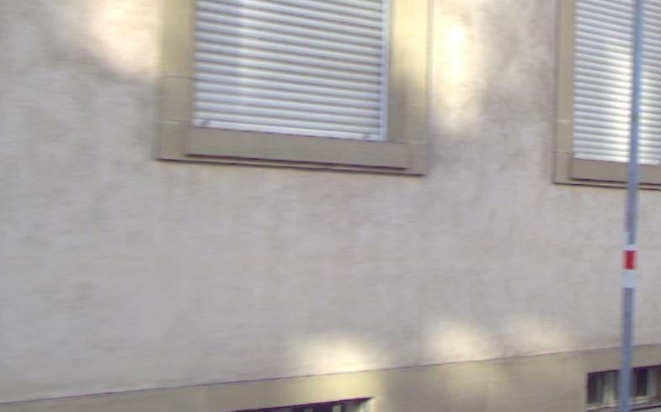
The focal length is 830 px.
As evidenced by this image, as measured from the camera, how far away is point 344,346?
4.92m

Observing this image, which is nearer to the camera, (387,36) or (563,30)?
(387,36)

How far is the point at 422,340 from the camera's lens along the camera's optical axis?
17.0 feet

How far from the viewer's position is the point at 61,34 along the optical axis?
13.5 ft

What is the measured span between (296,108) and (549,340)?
2393mm

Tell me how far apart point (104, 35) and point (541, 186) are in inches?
121

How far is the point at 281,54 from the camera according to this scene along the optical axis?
4876mm

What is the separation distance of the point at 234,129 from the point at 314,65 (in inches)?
25.3

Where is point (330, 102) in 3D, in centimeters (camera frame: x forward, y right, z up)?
(508, 1, 61)

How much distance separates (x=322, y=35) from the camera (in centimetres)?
504

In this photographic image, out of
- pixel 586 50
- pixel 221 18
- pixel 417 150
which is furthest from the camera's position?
pixel 586 50

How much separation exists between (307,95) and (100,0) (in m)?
1.32

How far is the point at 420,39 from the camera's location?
513 cm

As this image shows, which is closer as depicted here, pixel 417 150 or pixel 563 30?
pixel 417 150

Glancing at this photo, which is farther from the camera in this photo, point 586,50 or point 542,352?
point 586,50

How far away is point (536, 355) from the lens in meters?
5.63

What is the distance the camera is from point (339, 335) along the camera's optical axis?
490cm

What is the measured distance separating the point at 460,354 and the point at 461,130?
4.56 ft

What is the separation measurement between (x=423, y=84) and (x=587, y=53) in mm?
1717

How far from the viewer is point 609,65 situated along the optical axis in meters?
6.29

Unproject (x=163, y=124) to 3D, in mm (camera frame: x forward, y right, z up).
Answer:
(4375, -858, 407)

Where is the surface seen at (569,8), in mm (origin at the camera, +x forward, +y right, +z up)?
(5769, 1699, 1338)

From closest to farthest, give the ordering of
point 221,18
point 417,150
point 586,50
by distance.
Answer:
point 221,18
point 417,150
point 586,50
